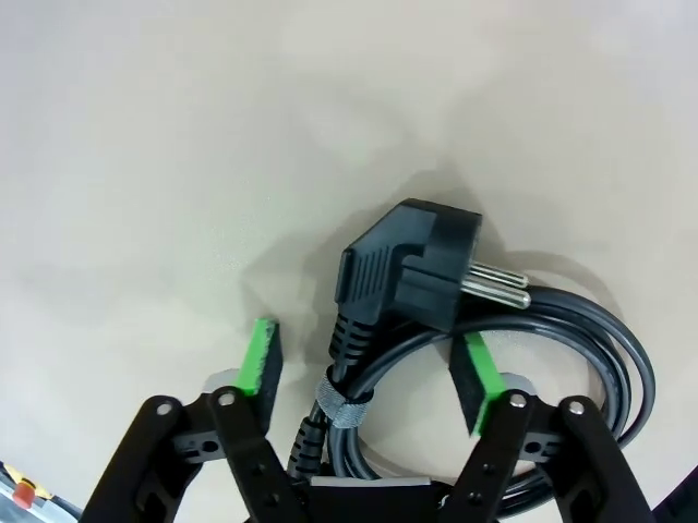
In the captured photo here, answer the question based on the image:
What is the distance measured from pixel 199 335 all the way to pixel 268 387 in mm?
49

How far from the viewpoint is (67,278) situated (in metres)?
0.143

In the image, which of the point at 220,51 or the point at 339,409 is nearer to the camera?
the point at 220,51

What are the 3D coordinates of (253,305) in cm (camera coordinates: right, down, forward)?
(-3.6, 1.3, 14.3)

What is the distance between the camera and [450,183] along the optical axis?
0.121 m

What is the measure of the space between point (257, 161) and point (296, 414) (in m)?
0.109

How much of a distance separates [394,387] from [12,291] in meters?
0.196

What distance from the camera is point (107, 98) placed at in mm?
111

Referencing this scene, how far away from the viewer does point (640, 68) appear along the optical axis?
98mm

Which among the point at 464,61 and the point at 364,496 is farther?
the point at 464,61

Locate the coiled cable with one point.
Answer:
[611,328]

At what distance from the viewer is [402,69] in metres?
0.107

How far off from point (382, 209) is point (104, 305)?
124 millimetres

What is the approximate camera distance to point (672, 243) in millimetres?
125

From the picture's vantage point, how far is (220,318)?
5.77 inches

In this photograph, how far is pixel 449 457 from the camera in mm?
177

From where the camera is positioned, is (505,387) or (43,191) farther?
(43,191)

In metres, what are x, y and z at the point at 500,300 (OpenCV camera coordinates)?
(0.044, 0.009, 0.112)
